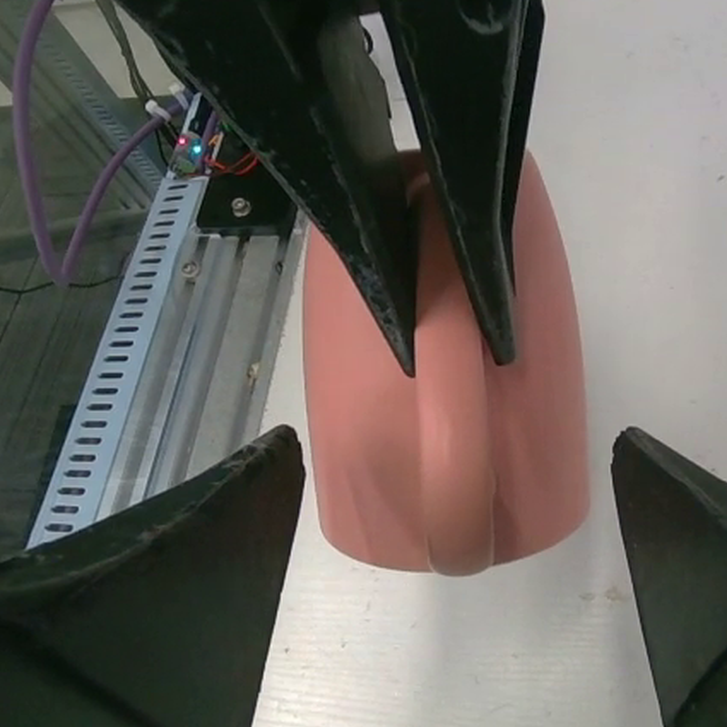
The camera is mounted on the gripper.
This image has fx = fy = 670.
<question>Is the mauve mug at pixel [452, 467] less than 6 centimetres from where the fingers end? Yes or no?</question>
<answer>yes</answer>
